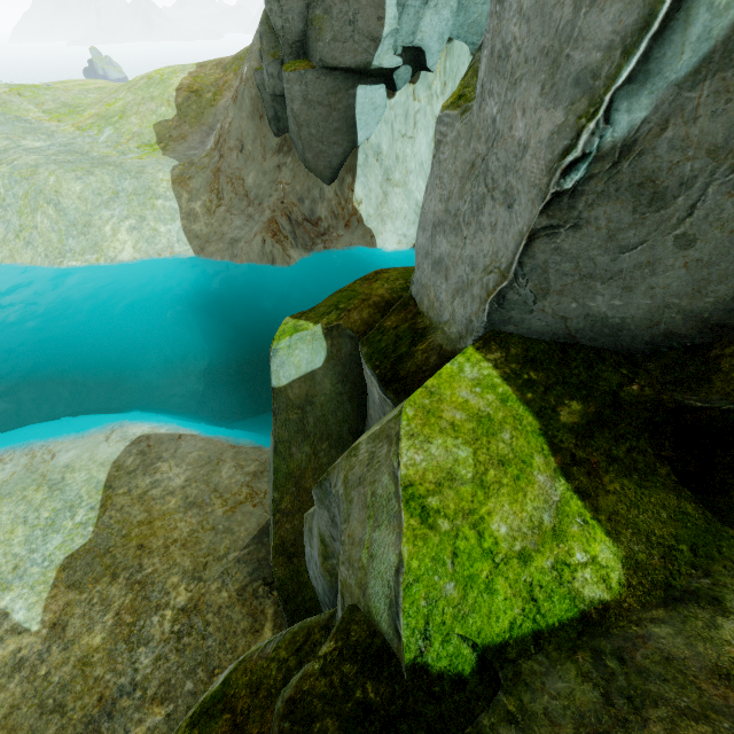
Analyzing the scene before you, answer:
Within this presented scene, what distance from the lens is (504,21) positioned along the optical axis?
10.9 ft

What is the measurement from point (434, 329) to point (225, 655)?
8118 mm

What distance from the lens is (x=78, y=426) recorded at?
1299cm

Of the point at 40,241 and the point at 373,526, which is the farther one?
the point at 40,241

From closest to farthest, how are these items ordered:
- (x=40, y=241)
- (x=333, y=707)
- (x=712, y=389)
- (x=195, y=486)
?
1. (x=333, y=707)
2. (x=712, y=389)
3. (x=195, y=486)
4. (x=40, y=241)

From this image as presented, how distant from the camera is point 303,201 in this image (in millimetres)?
20953

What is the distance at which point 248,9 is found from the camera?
5381 cm

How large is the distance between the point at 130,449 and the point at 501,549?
12.4 m

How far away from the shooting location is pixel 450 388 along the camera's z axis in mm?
3582

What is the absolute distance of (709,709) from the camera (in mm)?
1768

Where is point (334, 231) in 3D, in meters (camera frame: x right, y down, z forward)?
(-1.93, -8.04, 21.70)

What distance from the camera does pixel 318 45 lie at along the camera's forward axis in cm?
1636

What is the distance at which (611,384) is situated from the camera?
11.1 feet

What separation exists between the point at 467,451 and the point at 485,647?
1350mm

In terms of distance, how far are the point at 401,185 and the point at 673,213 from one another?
812 inches

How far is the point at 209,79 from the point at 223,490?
32.2 meters

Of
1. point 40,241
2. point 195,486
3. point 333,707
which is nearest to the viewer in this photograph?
point 333,707

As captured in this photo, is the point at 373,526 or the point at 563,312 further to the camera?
the point at 563,312

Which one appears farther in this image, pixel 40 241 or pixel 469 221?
pixel 40 241

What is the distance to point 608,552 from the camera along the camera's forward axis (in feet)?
8.64

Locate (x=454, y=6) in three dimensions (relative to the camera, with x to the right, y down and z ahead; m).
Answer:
(4.04, -16.62, 16.91)

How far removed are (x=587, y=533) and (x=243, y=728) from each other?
2913 mm

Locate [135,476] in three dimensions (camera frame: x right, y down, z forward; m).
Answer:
(-6.84, 3.24, 10.87)
